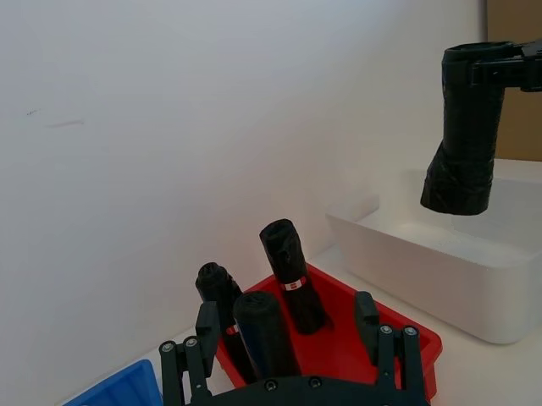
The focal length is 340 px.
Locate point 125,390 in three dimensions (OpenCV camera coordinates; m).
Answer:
(-0.170, 0.223, 0.383)

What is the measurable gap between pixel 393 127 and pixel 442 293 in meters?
0.394

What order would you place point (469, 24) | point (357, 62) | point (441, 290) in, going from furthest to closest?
point (469, 24)
point (357, 62)
point (441, 290)

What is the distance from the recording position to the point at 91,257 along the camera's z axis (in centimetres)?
45.0

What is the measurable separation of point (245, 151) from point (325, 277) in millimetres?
231

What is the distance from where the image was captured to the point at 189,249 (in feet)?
1.692

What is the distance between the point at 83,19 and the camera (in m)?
0.405

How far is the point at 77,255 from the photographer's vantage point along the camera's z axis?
441 millimetres

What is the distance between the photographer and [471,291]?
34.2 centimetres

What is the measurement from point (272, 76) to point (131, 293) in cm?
39.6

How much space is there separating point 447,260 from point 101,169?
434mm

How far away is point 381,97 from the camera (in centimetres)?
64.8

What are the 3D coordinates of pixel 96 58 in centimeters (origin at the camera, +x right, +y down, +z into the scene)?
(-22.2, -17.7, 41.8)

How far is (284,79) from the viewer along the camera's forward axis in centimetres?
54.5

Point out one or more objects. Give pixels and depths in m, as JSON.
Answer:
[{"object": "black roll", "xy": [263, 334], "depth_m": 0.273}]

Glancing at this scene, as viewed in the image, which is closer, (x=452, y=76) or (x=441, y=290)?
(x=452, y=76)

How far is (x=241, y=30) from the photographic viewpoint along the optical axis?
1.635ft

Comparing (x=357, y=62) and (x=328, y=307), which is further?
(x=357, y=62)
